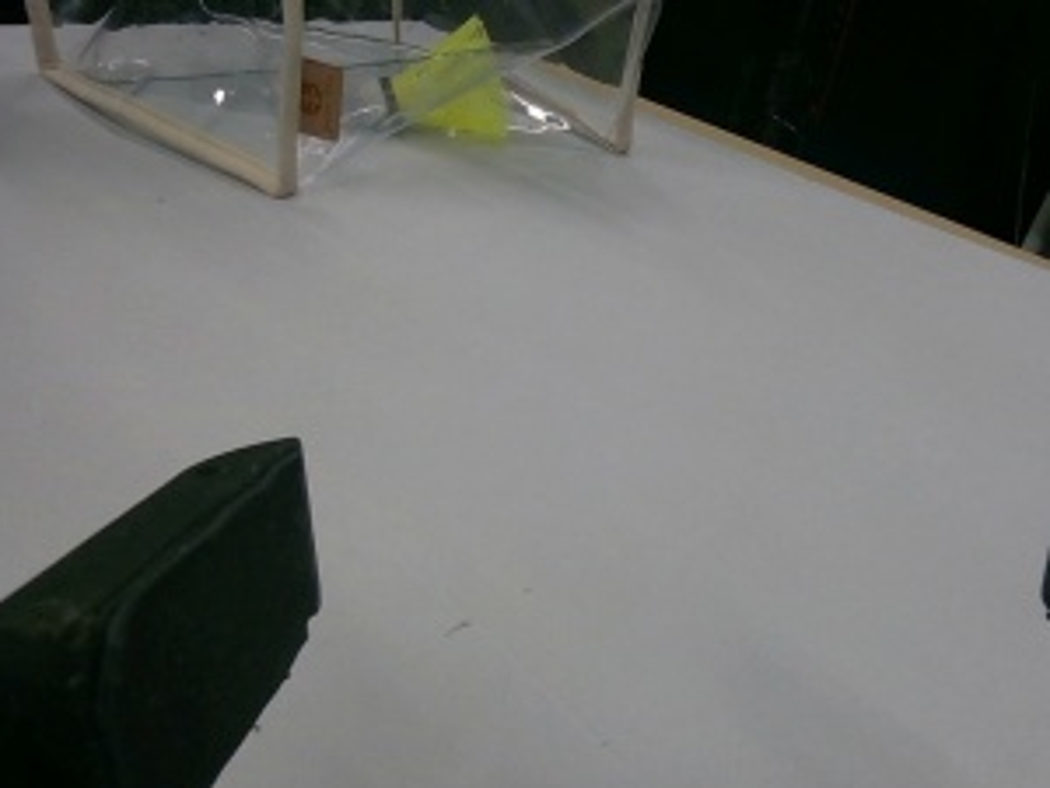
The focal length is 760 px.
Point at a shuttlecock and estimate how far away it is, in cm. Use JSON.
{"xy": [453, 85], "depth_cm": 40.8}
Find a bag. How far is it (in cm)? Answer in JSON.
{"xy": [204, 78], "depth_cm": 39.3}
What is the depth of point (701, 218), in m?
0.40
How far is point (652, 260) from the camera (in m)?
0.35
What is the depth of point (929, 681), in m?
0.18
